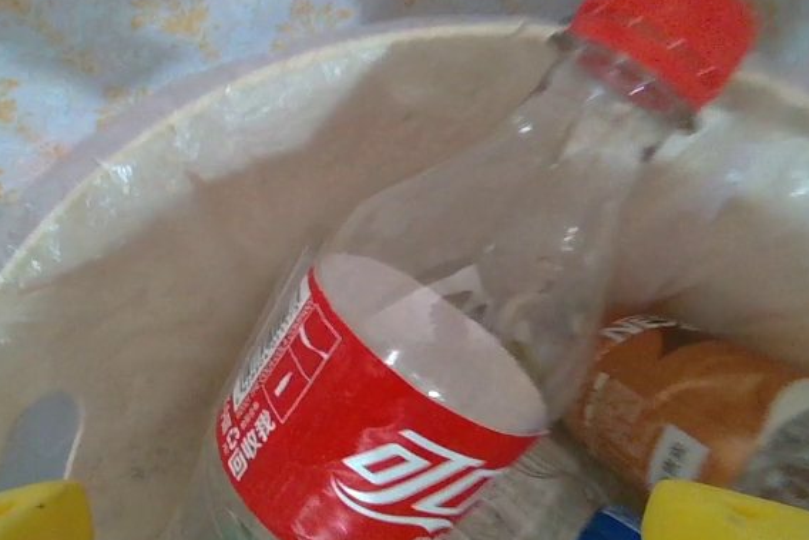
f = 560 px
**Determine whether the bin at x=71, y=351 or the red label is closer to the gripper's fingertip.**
red label

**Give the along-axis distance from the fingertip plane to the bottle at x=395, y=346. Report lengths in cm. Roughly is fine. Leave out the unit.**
3

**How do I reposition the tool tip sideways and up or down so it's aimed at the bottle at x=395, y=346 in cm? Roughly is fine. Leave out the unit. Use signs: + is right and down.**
1, -1

